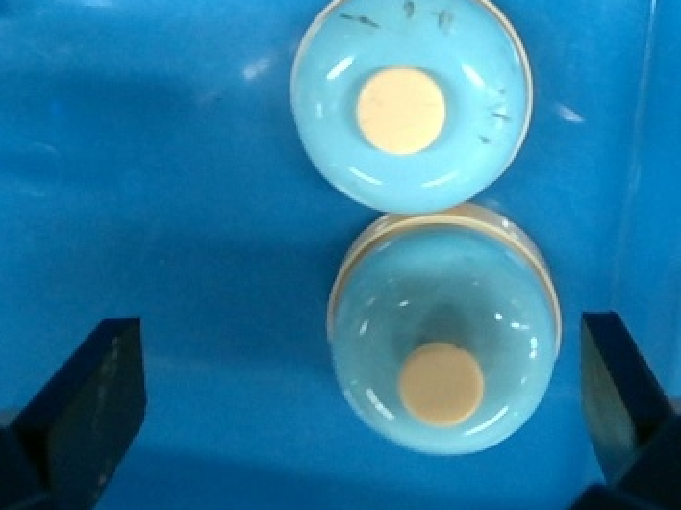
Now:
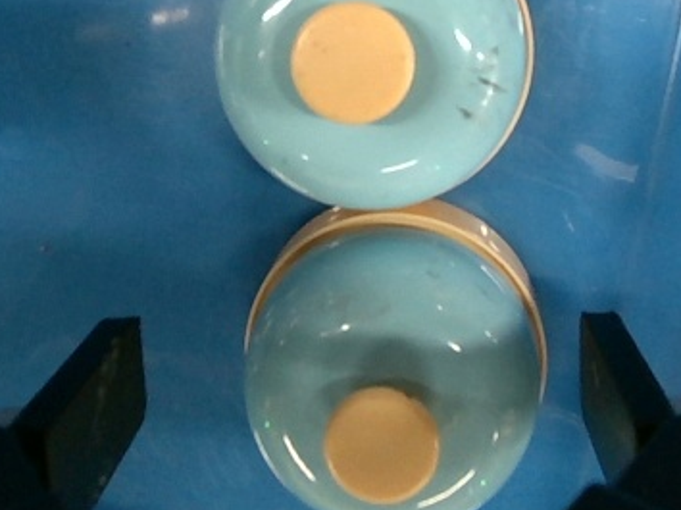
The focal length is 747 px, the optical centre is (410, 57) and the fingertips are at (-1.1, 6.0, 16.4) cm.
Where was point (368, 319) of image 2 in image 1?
[422, 295]
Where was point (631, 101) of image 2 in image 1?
[612, 114]
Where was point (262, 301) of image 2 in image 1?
[339, 289]
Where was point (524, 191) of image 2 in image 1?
[532, 189]
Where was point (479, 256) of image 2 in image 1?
[503, 243]
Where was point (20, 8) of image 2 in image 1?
[133, 77]
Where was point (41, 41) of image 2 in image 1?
[151, 101]
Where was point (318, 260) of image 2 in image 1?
[381, 254]
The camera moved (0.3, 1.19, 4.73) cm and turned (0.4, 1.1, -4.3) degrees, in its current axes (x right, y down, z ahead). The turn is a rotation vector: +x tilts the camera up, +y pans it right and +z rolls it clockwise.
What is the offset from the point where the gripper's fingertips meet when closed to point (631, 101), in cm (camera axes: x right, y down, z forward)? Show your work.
Same point in image 1: (612, 114)
Lens distortion: small
With the camera's turn undone = (612, 114) rotated by (-0.4, -1.1, 4.3) degrees = (592, 133)
Parallax in x = 592 - 631 = -39 px
Pixels from centre = 592 - 410 = 182 px
Depth = (focal length * move right - pixels from centre * move ahead) / parallax = (747 * 0.3 - 182 * 4.73) / (-39) = (224.1 - 860.86) / (-39) = -636.76 / (-39) = 16.3 cm
Right of the camera = (x - centre x) * depth / focal length = (631 - 410) * 16.3 / 747 = 4.8 cm
Down from the camera = (y - centre y) * depth / focal length = (101 - 57) * 16.3 / 747 = 1.0 cm
From the fingertips = (right, down, depth) - fingertips = (4.8, 1.0, 16.3) - (-1.1, 6.0, 16.4) = (5.9, -5.0, -0.1) cm
Between the fingers? no
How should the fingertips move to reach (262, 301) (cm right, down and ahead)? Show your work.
Same point in image 1: (339, 289)
Lens distortion: small
With the camera's turn undone = (339, 289) rotated by (-0.4, -1.1, 4.3) degrees = (307, 289)
Parallax in x = 307 - 262 = 45 px
Pixels from centre = 307 - 410 = -103 px
Depth = (focal length * move right - pixels from centre * move ahead) / parallax = (747 * 0.3 - (-103) * 4.73) / 45 = (224.1 - (-487.19)) / 45 = 711.29 / 45 = 15.8 cm
Right of the camera = (x - centre x) * depth / focal length = (262 - 410) * 15.8 / 747 = -3.1 cm
Down from the camera = (y - centre y) * depth / focal length = (301 - 57) * 15.8 / 747 = 5.2 cm
From the fingertips = (right, down, depth) - fingertips = (-3.1, 5.2, 15.8) - (-1.1, 6.0, 16.4) = (-2.0, -0.8, -0.6) cm
Between the fingers? maybe
